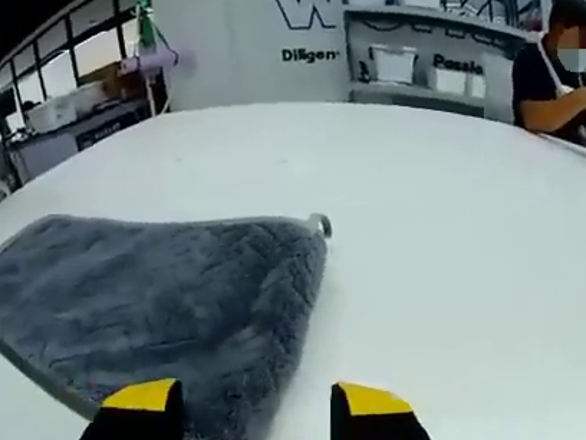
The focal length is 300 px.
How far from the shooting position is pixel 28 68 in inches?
121.59

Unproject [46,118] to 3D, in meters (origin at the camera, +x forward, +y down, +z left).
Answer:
(1.651, -0.827, 1.841)

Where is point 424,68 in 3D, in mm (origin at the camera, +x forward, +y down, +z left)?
(2099, -1243, -1106)

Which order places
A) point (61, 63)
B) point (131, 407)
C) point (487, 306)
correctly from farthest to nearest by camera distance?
1. point (61, 63)
2. point (487, 306)
3. point (131, 407)

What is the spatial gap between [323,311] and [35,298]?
244 millimetres

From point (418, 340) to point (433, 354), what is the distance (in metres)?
0.015

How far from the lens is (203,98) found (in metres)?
2.592

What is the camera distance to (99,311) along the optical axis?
177 millimetres

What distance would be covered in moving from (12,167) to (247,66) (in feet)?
8.591

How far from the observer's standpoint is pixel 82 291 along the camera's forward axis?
19.4cm

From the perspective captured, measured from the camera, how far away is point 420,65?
209.4 centimetres

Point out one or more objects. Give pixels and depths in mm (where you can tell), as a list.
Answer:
- white table (484, 260): 246 mm
- small loop tag (322, 223)
- grey fluffy towel (154, 302): 186 mm

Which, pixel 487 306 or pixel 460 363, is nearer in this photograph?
pixel 460 363

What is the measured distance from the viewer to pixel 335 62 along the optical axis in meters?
2.250

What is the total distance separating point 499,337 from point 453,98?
2.029 metres

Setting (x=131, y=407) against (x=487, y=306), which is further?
(x=487, y=306)

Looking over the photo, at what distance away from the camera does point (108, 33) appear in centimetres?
280.0

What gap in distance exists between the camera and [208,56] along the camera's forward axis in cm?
238.8
